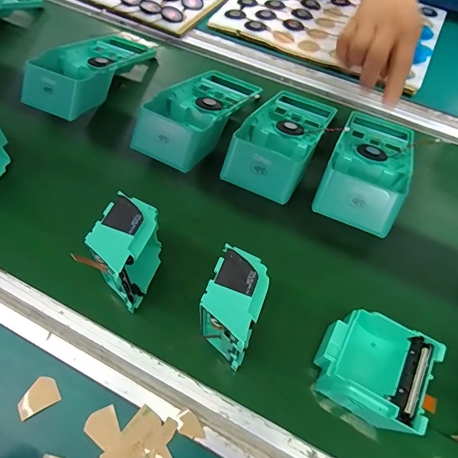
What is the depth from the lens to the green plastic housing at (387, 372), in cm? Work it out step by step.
Edge pixels: (313, 363), (426, 416)
True span across the view: about 10.0 cm
Span in the image = sqrt((426 - 313)^2 + (416 - 363)^2) = 125 px
Focal length: about 380 px
Depth = focal length * true span / span in the image = 380 * 10.0 / 125 = 30.4 cm
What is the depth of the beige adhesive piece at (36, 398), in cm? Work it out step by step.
Edge pixels: (17, 407), (57, 384)
True span across the view: about 3.6 cm
Span in the image = sqrt((57 - 17)^2 + (407 - 384)^2) = 46 px
Depth = focal length * true span / span in the image = 380 * 3.6 / 46 = 29.7 cm
